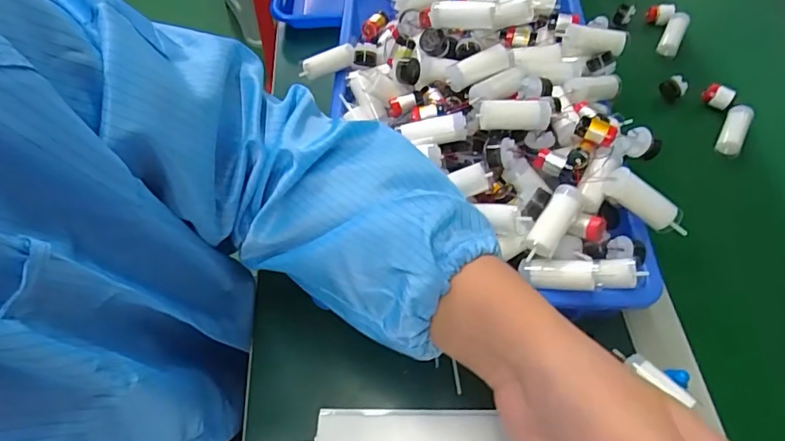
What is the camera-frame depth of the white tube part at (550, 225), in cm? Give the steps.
Opposite edges: (575, 186), (532, 255)
Real span across the line of sight ≈ 5.4 cm
Apparent span = √((575 - 532)² + (255 - 186)²) = 81 px
Focal length ≈ 500 px
Depth = focal length · real span / apparent span = 500 · 5.4 / 81 = 33.3 cm
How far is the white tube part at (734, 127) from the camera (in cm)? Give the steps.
Opposite edges: (744, 104), (725, 155)
Real span across the line of sight ≈ 5.2 cm
Apparent span = √((744 - 725)² + (155 - 104)²) = 54 px
Depth = focal length · real span / apparent span = 500 · 5.2 / 54 = 48.1 cm
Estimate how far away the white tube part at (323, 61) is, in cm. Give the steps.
Opposite edges: (298, 74), (354, 52)
Real span across the line of sight ≈ 5.5 cm
Apparent span = √((354 - 298)² + (74 - 52)²) = 60 px
Depth = focal length · real span / apparent span = 500 · 5.5 / 60 = 45.8 cm
